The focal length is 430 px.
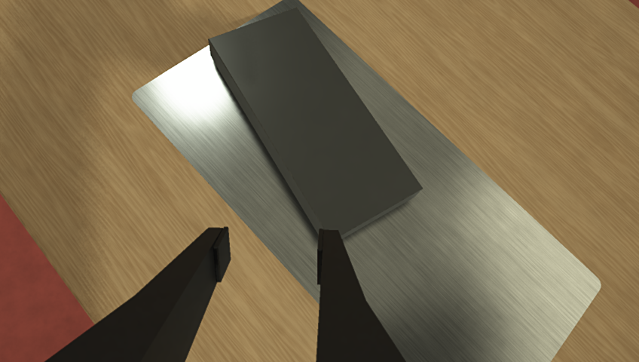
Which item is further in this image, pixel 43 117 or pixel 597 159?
pixel 597 159

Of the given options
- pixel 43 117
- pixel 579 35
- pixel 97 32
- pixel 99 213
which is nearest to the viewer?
pixel 99 213

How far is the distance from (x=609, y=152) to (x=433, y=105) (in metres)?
0.202

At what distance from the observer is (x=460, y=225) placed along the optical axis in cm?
41.0

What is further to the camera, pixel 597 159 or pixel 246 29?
pixel 597 159

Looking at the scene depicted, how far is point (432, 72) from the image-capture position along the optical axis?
47.4 centimetres

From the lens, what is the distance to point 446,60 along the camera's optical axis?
48.3cm

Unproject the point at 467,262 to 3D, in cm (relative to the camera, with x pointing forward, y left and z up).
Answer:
(39.7, -13.7, -7.6)

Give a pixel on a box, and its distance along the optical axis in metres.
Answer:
(313, 123), 0.397 metres

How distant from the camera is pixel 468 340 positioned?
0.371 m

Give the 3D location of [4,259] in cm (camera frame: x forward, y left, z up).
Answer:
(119.6, 87.8, -21.8)

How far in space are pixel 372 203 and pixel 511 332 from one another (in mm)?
168

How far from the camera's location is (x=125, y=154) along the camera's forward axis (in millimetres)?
387

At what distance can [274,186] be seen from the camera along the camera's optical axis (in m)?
0.397

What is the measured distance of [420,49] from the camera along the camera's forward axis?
0.484 metres

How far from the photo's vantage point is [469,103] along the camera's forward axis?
466 millimetres

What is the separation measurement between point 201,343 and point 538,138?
393 millimetres

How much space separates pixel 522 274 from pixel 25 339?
125.6cm
